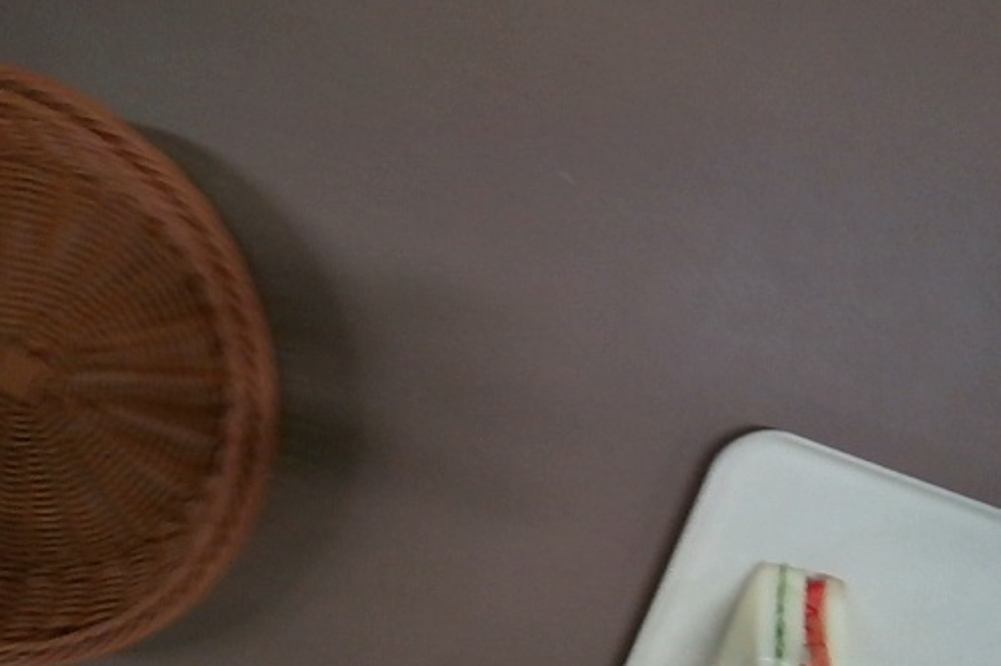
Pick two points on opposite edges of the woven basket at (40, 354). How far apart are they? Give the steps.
Physical size ~ 27.1 cm
Edges: (74, 94), (74, 659)
Size in pixels = 659 - 94 = 565 px
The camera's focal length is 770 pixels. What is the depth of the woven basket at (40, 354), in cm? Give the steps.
Depth = focal length * physical size / size in pixels = 770 * 27.1 / 565 = 36.9 cm
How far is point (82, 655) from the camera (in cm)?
39.1
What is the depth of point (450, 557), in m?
0.436
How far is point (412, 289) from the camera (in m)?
0.405
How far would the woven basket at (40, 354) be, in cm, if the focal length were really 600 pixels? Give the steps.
Depth = focal length * physical size / size in pixels = 600 * 27.1 / 565 = 28.8 cm
